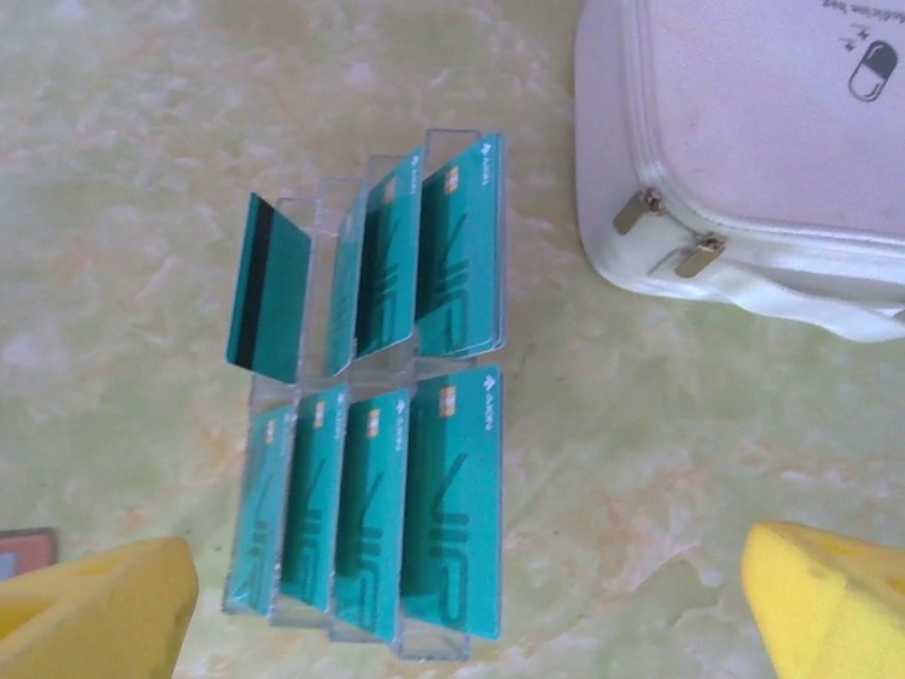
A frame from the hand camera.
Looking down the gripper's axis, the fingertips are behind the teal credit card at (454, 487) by 0.082 m.
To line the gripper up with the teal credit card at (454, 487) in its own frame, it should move 0.002 m left and 0.054 m down.
